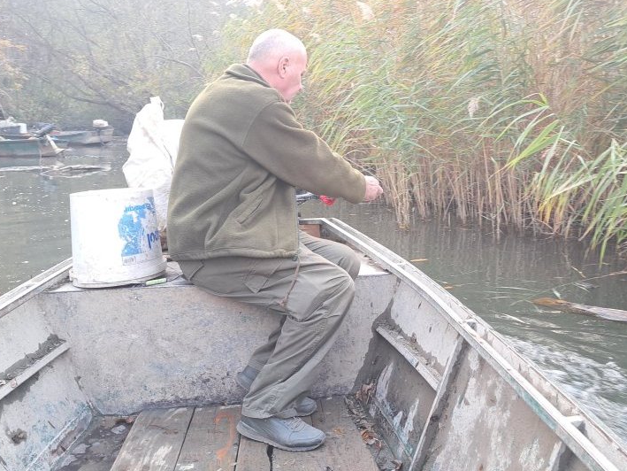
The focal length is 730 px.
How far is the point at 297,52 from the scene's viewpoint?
9.67 feet

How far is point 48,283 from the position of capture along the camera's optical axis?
328 cm

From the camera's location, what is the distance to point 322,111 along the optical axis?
8.90m

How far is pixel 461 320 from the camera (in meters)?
2.65

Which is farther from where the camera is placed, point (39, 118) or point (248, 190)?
point (39, 118)

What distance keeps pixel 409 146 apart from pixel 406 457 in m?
4.71

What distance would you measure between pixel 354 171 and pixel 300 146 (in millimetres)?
315

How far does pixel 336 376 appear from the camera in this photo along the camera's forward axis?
11.2ft

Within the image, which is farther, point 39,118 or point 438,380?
point 39,118

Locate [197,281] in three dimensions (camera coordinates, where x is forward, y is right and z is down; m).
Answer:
(3.06, -0.47, 0.19)

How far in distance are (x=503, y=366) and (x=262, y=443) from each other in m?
1.17

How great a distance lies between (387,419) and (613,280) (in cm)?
358

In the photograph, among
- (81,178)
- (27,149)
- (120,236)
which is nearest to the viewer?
(120,236)

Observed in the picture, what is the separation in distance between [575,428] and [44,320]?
229 centimetres

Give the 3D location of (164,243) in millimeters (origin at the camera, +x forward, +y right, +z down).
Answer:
(3884, -761, 44)

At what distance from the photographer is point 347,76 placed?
729cm

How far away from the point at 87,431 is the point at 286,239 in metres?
1.19

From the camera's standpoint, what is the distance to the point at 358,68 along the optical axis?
7.14m

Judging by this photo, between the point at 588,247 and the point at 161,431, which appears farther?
the point at 588,247

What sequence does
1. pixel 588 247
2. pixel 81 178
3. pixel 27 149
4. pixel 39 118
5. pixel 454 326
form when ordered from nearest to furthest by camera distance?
pixel 454 326, pixel 588 247, pixel 81 178, pixel 27 149, pixel 39 118

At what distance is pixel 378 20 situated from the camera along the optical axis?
7.19m

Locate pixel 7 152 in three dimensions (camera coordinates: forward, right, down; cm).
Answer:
(1782, -705, -191)

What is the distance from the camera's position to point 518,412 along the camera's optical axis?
2.13 m
